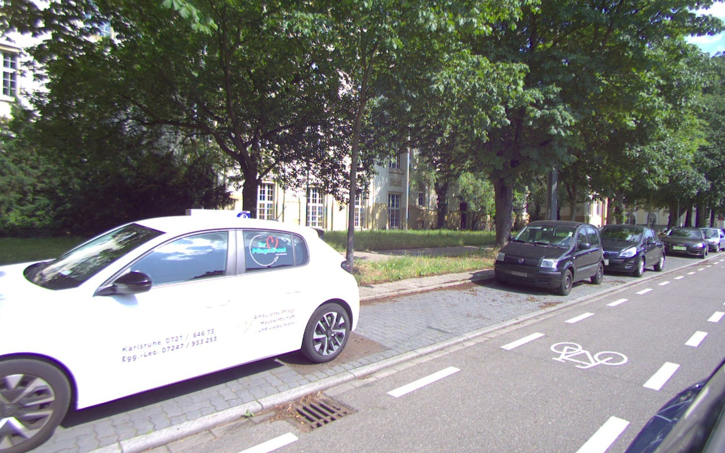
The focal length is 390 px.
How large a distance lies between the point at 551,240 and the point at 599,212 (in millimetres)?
53788

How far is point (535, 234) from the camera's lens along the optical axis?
399 inches

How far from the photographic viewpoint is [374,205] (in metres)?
33.4

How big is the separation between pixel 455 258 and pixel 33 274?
36.3 feet

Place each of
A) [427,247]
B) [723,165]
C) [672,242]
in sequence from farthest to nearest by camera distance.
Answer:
1. [723,165]
2. [672,242]
3. [427,247]

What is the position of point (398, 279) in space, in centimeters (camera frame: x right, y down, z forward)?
(82, 115, 883)

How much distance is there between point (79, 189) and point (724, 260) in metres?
27.6

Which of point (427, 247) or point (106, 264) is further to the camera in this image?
point (427, 247)

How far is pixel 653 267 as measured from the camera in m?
13.7

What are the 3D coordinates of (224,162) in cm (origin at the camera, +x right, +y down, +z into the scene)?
(-681, -305, 1908)

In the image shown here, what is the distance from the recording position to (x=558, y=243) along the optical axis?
28.3 ft

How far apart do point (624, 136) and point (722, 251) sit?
11.1m

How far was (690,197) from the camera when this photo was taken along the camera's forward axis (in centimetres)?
3052

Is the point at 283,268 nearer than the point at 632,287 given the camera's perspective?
Yes

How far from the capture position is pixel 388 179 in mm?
34622

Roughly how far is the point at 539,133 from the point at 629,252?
4.63 m

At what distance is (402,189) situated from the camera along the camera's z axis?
118 ft

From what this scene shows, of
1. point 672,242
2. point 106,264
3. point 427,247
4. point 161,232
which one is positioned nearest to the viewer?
point 106,264

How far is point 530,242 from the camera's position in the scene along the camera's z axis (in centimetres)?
896

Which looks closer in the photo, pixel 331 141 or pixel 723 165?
pixel 331 141

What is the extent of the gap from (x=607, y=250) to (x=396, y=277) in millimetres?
6832

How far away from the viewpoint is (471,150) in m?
17.0

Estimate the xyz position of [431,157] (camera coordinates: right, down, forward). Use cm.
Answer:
(298, -287, 1686)
